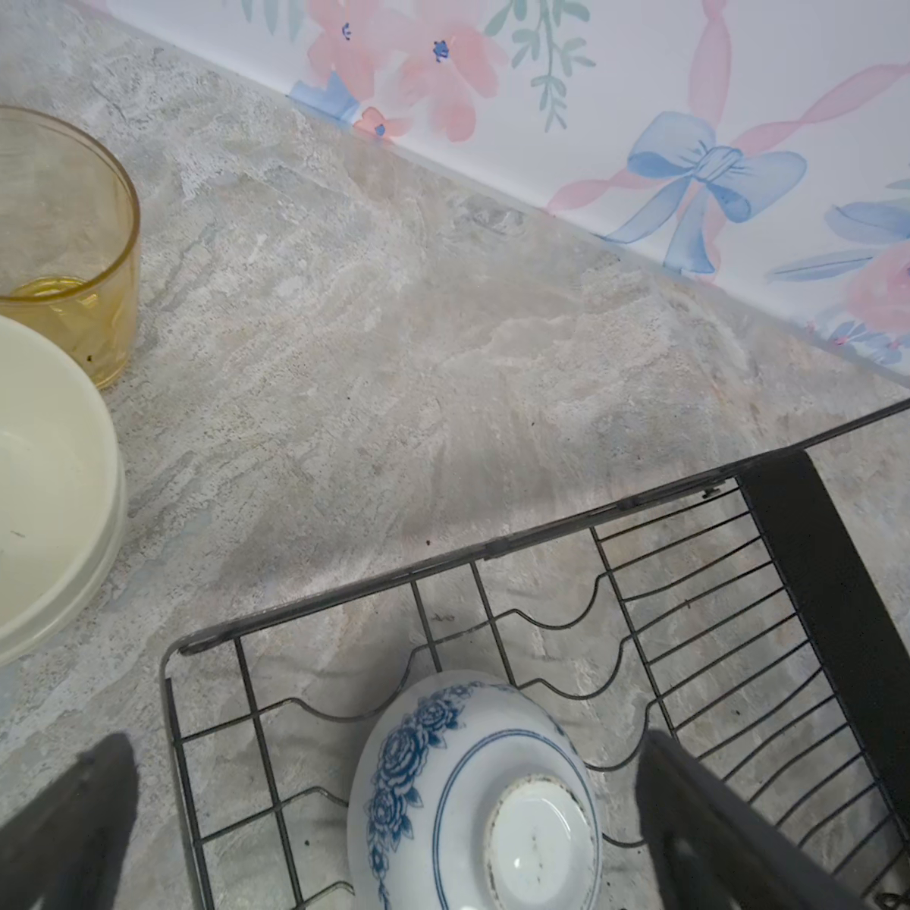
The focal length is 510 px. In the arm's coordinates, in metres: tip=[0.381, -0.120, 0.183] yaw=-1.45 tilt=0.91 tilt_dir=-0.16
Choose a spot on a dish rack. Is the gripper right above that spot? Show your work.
Dish rack: at (683, 611)
Spot straight below the gripper: (261, 721)
Gap right in the picture ≈ 0.280 m
Gap up in the picture ≈ 0.059 m
Picture right, in the arm's axes = (cos(yaw), sin(yaw)) = (cos(-1.45), sin(-1.45)) = (0.121, -0.993)
Picture up, in the arm's axes = (-sin(yaw), cos(yaw)) = (0.993, 0.121)
Move = gap right × picture right + gap up × picture up = 0.280 × (0.121, -0.993) + 0.059 × (0.993, 0.121) = (0.092, -0.271) m
New position = tip + move = (0.381, -0.120) + (0.092, -0.271) = (0.473, -0.391) m
Distance to move = √(0.092² + (-0.271)²) = 0.286 m
Lined up (within 0.02 m)? 0.286 ≥ 0.02, so no
